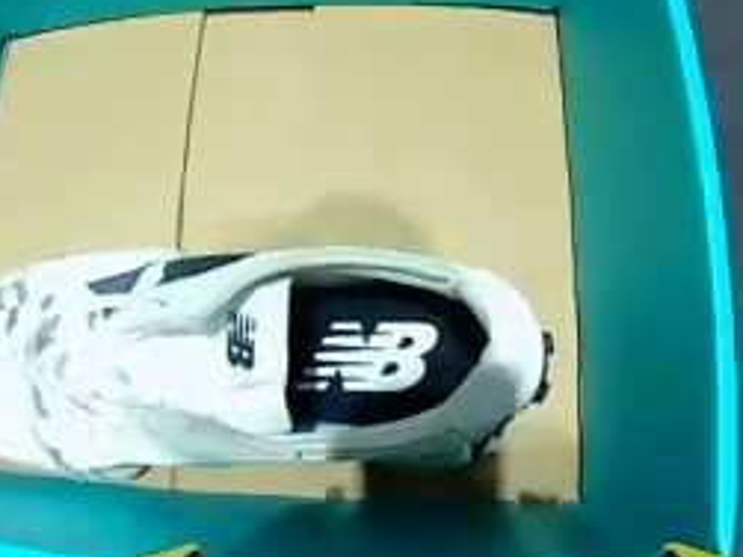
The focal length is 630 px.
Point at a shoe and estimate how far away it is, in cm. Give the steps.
Position in the image: (96, 362)
Opposite edges: (236, 257), (239, 461)
Apparent span = √((239 − 236)² + (461 − 257)²) = 204 px
Actual span ≈ 7.1 cm
Depth = focal length × actual span ÷ apparent span = 630 × 7.1 ÷ 204 = 21.9 cm
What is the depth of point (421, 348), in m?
0.262
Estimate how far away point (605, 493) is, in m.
0.278
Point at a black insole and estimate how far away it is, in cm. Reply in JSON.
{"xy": [377, 348], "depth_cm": 26.1}
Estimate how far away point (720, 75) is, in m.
0.363
